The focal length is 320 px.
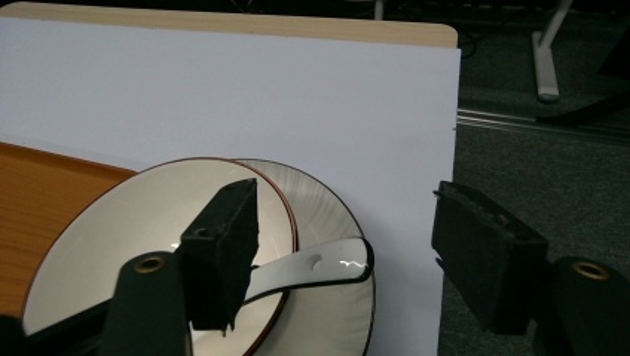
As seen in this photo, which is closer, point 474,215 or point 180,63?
point 474,215

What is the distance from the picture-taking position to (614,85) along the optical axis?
127.7cm

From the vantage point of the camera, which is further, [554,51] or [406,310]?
[554,51]

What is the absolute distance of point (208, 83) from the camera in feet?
1.118

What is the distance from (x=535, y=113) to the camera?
4.027 feet

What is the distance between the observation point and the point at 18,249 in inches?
9.12

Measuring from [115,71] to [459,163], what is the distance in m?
1.051

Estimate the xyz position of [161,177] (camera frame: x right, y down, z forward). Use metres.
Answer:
(-0.081, 0.000, 0.171)

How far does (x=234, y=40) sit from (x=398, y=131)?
241 millimetres

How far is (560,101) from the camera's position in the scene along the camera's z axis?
125.4 centimetres

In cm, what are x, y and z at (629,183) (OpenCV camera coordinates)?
(98.0, 1.7, 100.1)

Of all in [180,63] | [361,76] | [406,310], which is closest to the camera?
[406,310]

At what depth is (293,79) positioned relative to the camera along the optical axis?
13.02 inches

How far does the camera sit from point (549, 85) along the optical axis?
126.2 cm

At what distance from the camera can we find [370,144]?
26.6 centimetres

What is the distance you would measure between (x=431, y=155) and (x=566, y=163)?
110.6 centimetres

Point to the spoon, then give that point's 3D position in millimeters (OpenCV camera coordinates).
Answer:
[315,272], at (0, 34, 117)

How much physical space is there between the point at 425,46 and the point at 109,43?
39.8cm
